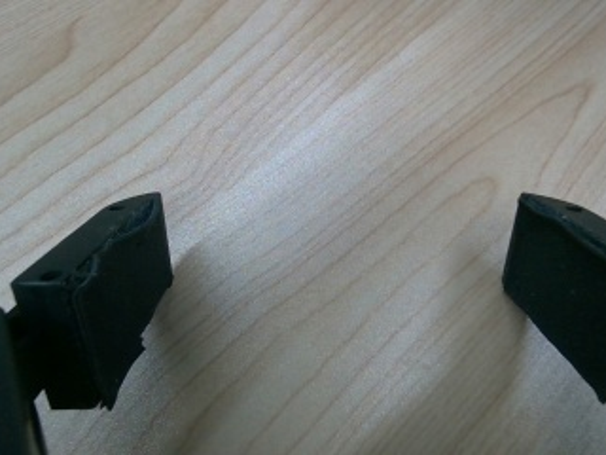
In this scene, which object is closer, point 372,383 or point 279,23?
point 372,383

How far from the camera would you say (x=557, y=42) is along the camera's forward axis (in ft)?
0.440

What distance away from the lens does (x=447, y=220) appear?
0.109m

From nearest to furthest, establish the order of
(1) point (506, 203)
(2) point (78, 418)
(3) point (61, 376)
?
1. (3) point (61, 376)
2. (2) point (78, 418)
3. (1) point (506, 203)

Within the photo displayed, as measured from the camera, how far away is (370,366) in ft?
0.311

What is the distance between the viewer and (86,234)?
75 millimetres

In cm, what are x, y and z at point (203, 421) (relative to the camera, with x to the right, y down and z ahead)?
(-2.2, 4.3, 9.0)

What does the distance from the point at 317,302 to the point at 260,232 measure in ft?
0.077

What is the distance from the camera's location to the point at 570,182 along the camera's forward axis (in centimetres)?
11.3

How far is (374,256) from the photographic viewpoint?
105mm

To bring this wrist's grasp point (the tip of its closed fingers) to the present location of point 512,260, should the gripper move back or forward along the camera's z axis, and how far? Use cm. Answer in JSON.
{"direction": "back", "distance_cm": 2.0}

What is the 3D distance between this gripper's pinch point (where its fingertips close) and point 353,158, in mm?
22

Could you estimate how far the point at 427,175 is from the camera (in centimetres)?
11.4

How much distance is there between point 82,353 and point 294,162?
0.234 ft

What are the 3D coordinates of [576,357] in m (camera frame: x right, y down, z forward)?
(0.051, 0.024, 0.075)

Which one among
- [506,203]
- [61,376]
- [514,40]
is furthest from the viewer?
[514,40]

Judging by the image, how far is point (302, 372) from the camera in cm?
9.4

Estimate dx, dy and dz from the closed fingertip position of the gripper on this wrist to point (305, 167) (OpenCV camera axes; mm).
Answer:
(-11, -19, 3)

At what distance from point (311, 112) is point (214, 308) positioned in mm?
63

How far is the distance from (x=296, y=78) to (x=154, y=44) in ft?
0.157

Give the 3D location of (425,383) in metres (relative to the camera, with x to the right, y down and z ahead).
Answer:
(0.028, 0.036, 0.093)

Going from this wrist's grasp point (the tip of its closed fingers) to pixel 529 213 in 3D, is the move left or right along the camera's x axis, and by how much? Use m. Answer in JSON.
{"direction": "right", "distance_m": 0.036}

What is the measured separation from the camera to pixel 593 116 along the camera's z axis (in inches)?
4.80

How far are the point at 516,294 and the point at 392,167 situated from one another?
4.5 centimetres

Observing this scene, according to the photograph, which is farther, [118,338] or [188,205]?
[188,205]

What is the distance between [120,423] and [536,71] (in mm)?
153

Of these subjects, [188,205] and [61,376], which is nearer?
[61,376]
